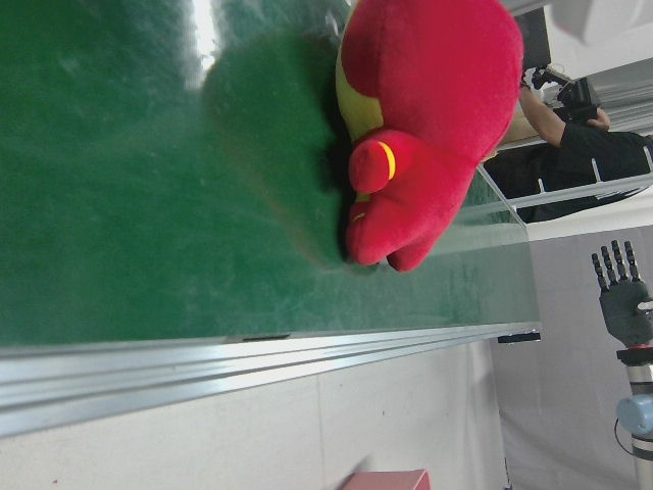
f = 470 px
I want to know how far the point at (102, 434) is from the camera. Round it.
Around 0.35 meters.
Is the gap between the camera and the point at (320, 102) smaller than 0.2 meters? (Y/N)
N
